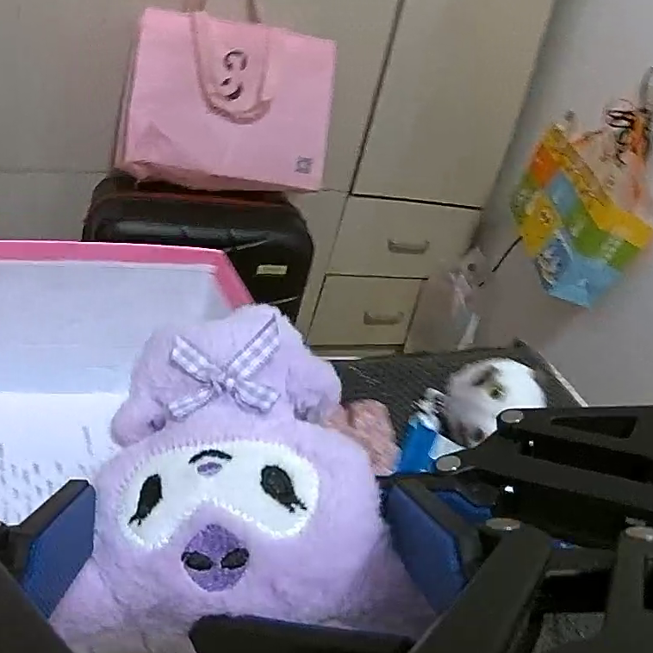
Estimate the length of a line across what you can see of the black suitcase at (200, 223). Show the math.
Real span ≈ 36.6 cm
Edge pixels: (99, 184), (310, 266)
Span in the image = √((310 - 99)² + (266 - 184)²) = 226 px
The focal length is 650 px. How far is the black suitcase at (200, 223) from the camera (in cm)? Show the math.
Distance from the camera = focal length × real span / span in the image = 650 × 36.6 / 226 = 105.3 cm
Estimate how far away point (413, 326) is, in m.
1.473
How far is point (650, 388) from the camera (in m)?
0.874
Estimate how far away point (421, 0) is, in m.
1.003
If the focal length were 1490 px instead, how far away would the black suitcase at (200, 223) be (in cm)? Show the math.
Distance from the camera = focal length × real span / span in the image = 1490 × 36.6 / 226 = 241.3 cm
